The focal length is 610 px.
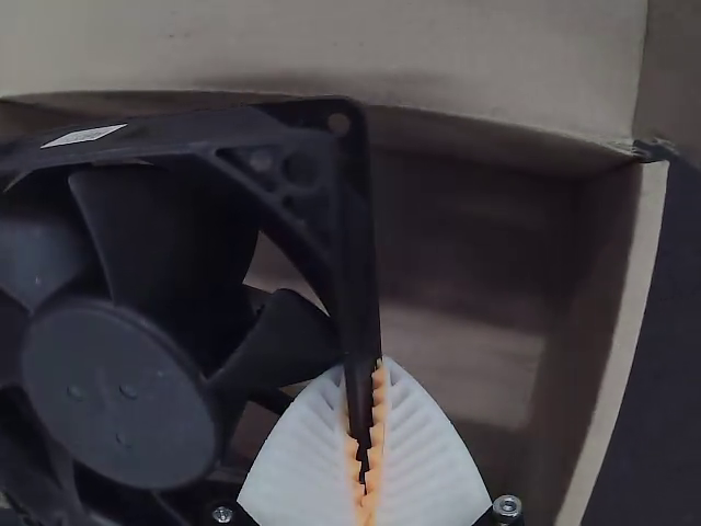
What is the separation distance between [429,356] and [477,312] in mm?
22

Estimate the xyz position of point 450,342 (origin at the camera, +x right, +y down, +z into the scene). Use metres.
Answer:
(0.031, 0.022, 0.201)

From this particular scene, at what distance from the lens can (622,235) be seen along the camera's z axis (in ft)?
0.363

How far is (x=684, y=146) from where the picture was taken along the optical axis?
17.8cm

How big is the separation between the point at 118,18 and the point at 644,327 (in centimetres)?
18.6

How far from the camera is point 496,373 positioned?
198mm

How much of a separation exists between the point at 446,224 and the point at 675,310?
8.8 cm

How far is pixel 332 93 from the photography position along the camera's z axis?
0.358 feet

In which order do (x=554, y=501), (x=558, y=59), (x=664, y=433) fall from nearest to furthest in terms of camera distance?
(x=558, y=59) → (x=554, y=501) → (x=664, y=433)

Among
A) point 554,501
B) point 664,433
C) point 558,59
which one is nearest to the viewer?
point 558,59

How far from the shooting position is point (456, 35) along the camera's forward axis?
0.329ft

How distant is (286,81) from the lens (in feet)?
0.360

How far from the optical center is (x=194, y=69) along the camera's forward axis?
4.46 inches

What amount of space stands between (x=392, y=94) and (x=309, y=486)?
2.93 inches

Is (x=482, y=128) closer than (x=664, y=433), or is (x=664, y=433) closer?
(x=482, y=128)

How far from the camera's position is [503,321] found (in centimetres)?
19.6

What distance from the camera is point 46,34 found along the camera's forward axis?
0.119 m

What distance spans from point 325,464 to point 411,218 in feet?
0.353

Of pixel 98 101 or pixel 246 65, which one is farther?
pixel 98 101

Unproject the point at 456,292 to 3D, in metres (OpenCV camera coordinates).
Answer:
(0.032, 0.005, 0.199)

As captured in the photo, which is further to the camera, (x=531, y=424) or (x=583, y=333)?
(x=531, y=424)

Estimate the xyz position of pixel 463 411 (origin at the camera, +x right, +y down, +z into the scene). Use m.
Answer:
(0.036, 0.047, 0.202)

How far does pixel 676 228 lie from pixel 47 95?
0.199 meters
